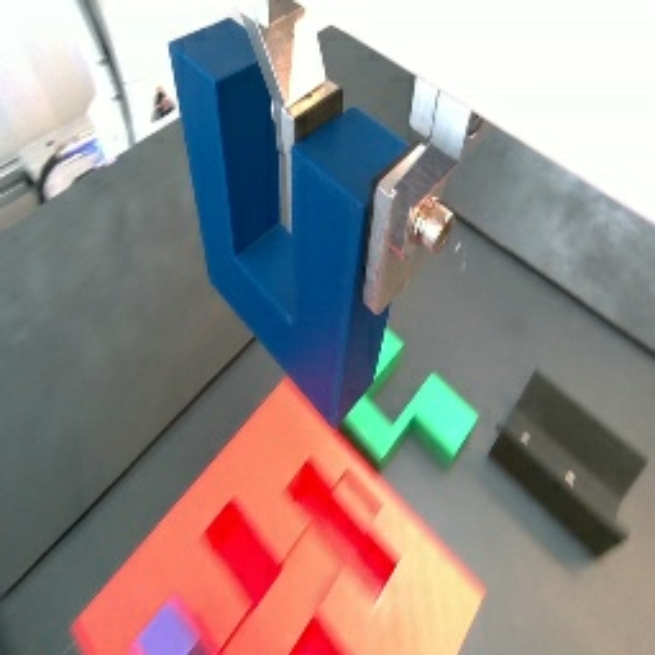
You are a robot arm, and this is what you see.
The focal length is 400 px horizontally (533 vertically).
[request] the depth at pixel (413, 39)?
A: 15.0 cm
B: 7.8 cm
[reply] B
[request] Who is nearer to the camera, pixel (369, 633) or pixel (612, 466)?
A: pixel (612, 466)
B: pixel (369, 633)
[reply] B
[request] Is the distance from the camera to pixel (275, 264) smaller than the distance from the camera to pixel (228, 344)?
A: Yes
B: No
[reply] A
